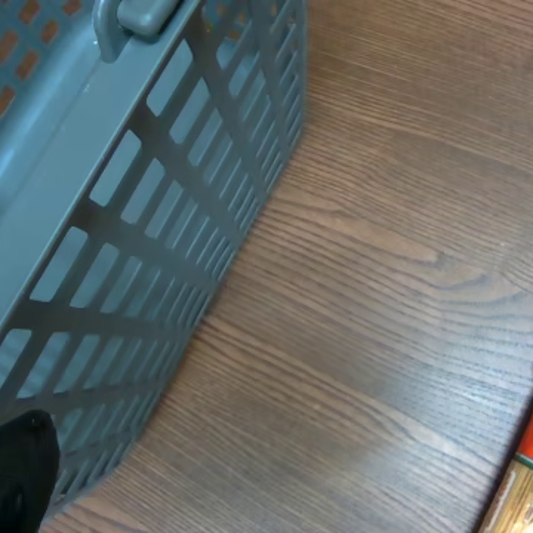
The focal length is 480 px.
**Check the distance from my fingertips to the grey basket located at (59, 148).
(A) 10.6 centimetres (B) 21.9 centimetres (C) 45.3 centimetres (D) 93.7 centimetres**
(A)

